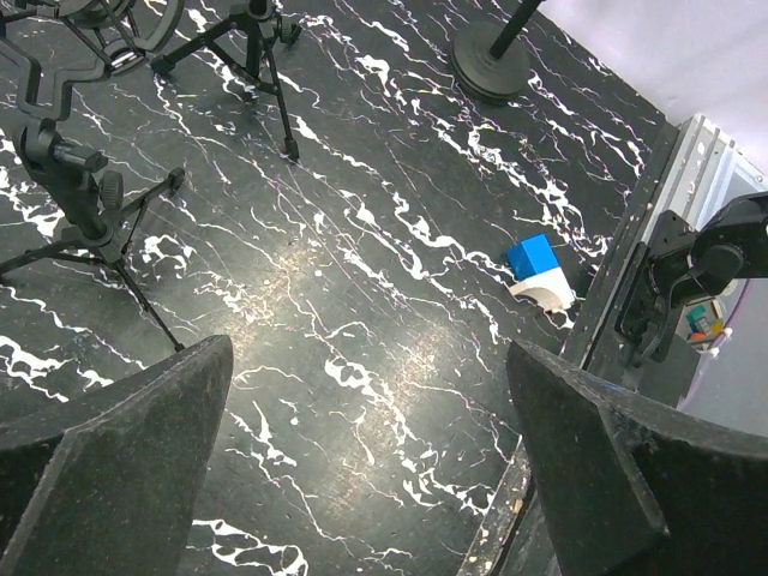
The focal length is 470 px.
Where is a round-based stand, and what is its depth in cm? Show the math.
Pixel: (489, 78)
Opposite edges: (458, 31), (519, 92)
Size in the image = sqrt((519 - 458)^2 + (92 - 31)^2) = 86 px
Physical size ≈ 10.6 cm
Depth = focal length * physical size / size in the image = 470 * 10.6 / 86 = 57.9 cm
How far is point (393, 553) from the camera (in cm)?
39.9
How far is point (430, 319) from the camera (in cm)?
46.8
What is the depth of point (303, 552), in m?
0.38
